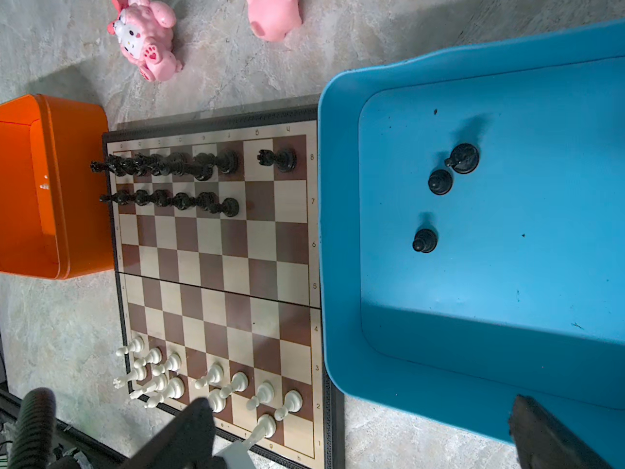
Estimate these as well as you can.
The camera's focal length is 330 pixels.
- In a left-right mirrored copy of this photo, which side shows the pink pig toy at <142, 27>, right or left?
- right
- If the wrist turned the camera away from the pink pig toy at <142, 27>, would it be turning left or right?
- right
